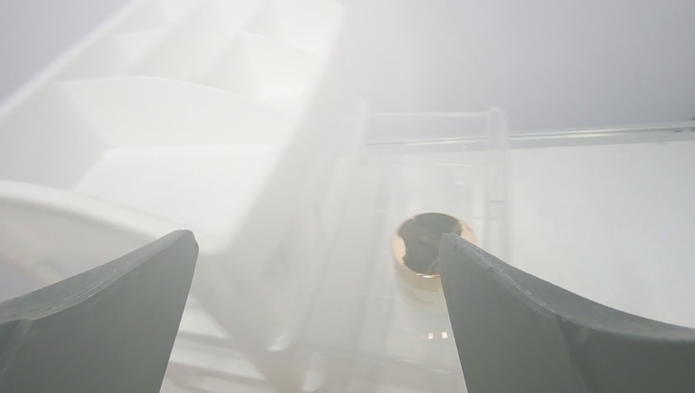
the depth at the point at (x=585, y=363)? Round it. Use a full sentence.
The point at (x=585, y=363) sits 6 cm from the camera.
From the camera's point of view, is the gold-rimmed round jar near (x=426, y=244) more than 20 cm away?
yes
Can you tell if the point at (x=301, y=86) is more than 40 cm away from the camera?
no
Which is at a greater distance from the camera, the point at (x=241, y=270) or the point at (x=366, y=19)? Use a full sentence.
Comparing how far the point at (x=241, y=270) and the point at (x=366, y=19) are from the camera, the farther is the point at (x=366, y=19).
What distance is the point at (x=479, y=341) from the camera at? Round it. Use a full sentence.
From where the picture was taken, the point at (x=479, y=341) is about 11 cm away.
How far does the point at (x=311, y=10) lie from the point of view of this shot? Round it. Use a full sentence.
The camera is separated from the point at (x=311, y=10) by 31 cm.
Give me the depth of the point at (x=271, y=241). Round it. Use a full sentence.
The point at (x=271, y=241) is at a depth of 21 cm.
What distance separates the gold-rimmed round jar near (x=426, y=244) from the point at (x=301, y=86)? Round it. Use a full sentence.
The segment joining the gold-rimmed round jar near (x=426, y=244) and the point at (x=301, y=86) has a length of 14 cm.
